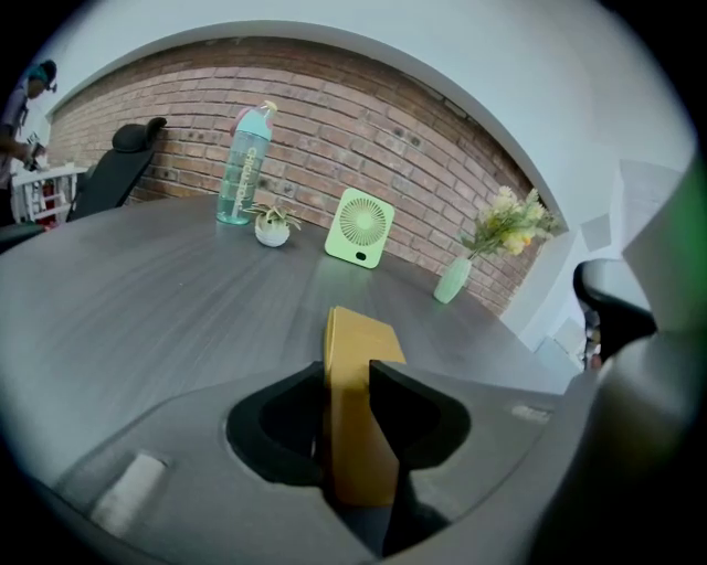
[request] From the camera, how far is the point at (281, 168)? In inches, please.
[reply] ~20.0 in
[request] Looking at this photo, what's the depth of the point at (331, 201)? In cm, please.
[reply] ~57.5 cm
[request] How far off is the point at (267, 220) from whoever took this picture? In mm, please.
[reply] ~248 mm
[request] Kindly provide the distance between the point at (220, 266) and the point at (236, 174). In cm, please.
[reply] ~22.8 cm
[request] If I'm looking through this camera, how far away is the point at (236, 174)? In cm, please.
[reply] ~27.0 cm
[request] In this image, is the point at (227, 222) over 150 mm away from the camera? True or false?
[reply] true
